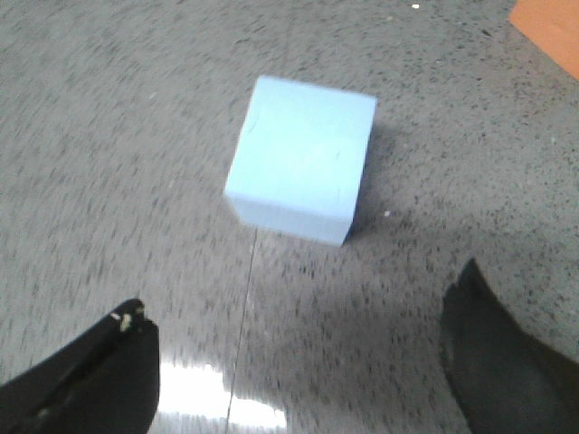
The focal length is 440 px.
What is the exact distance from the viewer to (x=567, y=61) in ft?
0.879

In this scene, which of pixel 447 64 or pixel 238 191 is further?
pixel 447 64

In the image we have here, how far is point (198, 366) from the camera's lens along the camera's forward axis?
0.237 meters

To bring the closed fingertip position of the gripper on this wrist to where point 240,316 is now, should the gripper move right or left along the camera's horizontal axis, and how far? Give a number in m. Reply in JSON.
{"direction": "left", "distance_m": 0.028}

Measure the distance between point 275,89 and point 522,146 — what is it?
15.3 centimetres

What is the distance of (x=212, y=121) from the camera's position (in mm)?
275

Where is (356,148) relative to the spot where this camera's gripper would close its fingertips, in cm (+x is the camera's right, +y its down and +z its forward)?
(2.9, -5.9, 8.8)

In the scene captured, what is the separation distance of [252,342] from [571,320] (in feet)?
0.550

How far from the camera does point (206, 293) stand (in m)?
0.247

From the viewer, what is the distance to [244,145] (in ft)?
0.677

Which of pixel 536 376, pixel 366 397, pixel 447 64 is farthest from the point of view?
pixel 447 64

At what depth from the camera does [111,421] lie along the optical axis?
3.64 inches

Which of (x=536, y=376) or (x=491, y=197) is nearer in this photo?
(x=536, y=376)

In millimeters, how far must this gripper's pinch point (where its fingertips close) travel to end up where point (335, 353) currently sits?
130

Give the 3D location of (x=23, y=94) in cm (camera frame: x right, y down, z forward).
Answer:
(-16.6, -7.1, 28.4)

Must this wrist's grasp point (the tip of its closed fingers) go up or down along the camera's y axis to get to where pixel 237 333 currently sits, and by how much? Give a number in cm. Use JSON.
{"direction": "down", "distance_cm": 3.6}

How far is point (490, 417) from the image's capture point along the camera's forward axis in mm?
91

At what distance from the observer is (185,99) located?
280 mm

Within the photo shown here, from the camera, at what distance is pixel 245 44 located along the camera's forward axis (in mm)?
290

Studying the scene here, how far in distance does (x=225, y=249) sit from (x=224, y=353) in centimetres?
5.6

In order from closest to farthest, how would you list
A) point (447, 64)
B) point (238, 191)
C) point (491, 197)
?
point (238, 191) → point (491, 197) → point (447, 64)

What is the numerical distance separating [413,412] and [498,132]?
16.5 cm

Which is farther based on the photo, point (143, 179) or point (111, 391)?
point (143, 179)

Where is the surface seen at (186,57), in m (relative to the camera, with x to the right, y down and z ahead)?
(-0.064, -0.096, 0.288)

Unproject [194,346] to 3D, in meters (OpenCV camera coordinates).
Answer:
(-0.049, 0.075, 0.239)

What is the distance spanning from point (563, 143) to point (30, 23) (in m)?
0.345

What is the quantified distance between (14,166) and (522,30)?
322 mm
